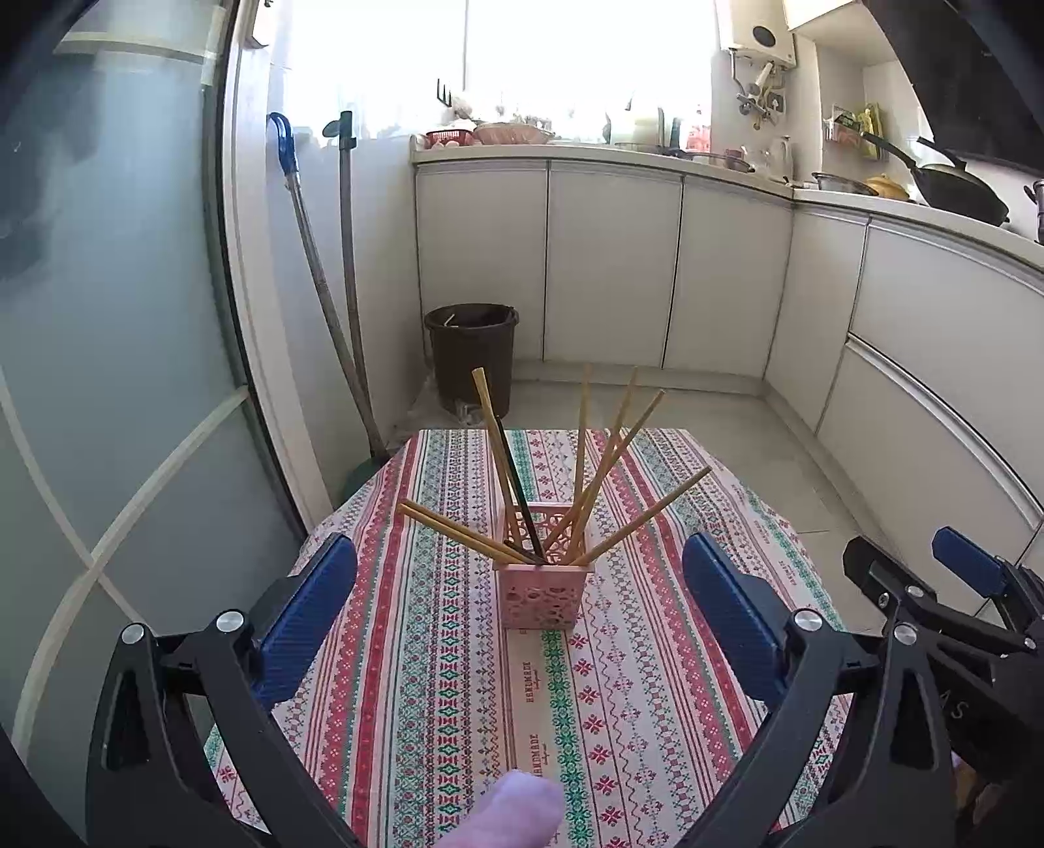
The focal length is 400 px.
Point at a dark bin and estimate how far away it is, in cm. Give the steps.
Position in the image: (472, 353)
Opposite edges: (431, 354), (512, 362)
Span in the image = √((512 − 431)² + (362 − 354)²) = 81 px
Actual span ≈ 21.9 cm
Distance from the camera = focal length × actual span ÷ span in the image = 400 × 21.9 ÷ 81 = 108.1 cm
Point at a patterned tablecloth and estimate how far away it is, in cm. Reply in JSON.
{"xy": [457, 653], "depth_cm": 31.6}
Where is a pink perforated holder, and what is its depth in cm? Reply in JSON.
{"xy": [540, 591], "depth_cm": 30.5}
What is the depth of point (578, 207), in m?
1.046
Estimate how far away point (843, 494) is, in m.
0.819
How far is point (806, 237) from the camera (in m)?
0.911
